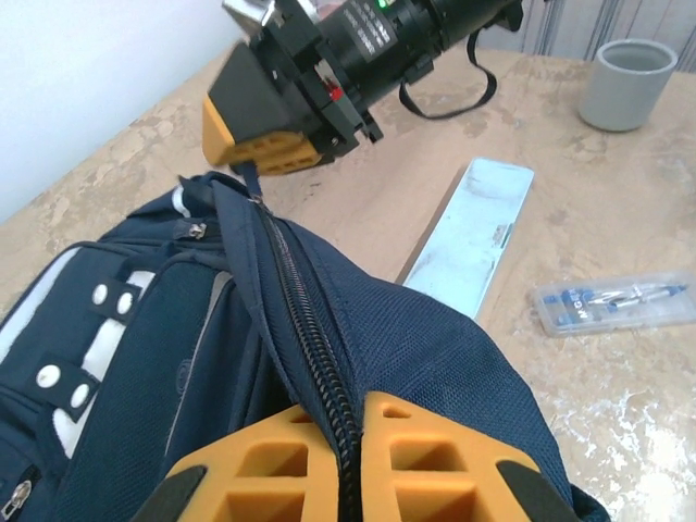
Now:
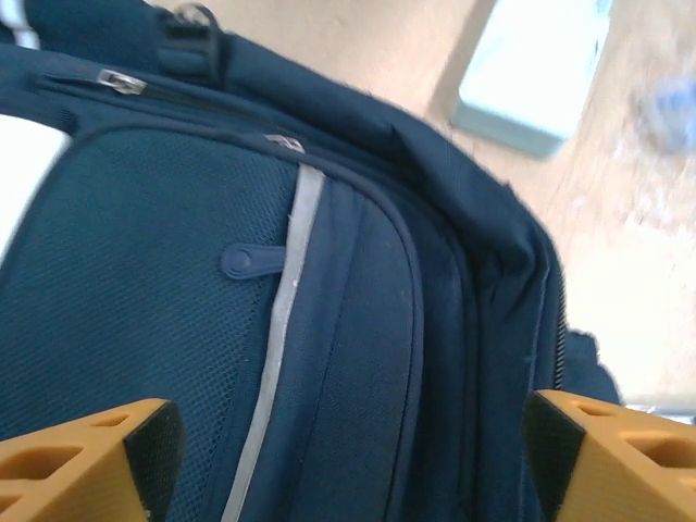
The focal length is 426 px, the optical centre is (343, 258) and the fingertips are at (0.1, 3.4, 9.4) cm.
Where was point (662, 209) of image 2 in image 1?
[547, 375]
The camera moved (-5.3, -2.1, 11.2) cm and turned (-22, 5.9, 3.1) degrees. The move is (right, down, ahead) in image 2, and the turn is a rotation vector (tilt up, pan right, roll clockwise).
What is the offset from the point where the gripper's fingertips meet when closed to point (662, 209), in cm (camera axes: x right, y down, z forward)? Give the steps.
Match in image 1: (547, 375)
Lens distortion: small
Without the rotation = (547, 375) rotated by (22, -5.9, -3.1) degrees = (492, 198)
Shift in x = 492 - 662 = -170 px
Pixels from centre = 492 - 343 = 149 px
Depth = (focal length * move right - pixels from centre * move ahead) / shift = (426 * (-5.3) - 149 * 11.2) / (-170) = (-2257.8 - 1668.8) / (-170) = -3926.6 / (-170) = 23.1 cm
Right of the camera ~ 17.6 cm
Down from the camera ~ -2.7 cm
From the fingertips = (right, down, depth) - fingertips = (17.6, -2.7, 23.1) - (0.1, 3.4, 9.4) = (17.5, -6.1, 13.7) cm
Is that point where the fingertips would close? no
